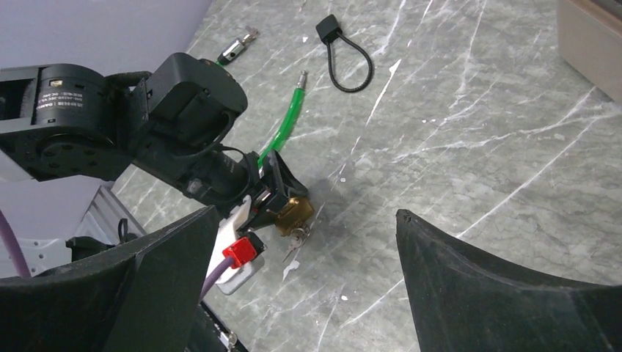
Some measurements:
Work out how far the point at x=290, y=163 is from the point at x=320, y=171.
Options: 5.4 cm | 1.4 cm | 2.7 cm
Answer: 5.4 cm
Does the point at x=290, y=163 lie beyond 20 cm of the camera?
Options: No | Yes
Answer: Yes
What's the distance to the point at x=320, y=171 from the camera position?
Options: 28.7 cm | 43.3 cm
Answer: 43.3 cm
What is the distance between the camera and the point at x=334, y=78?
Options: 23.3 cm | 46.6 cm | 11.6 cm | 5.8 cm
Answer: 46.6 cm
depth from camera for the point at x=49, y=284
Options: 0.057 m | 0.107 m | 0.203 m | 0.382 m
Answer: 0.057 m
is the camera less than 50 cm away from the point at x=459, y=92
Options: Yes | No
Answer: Yes
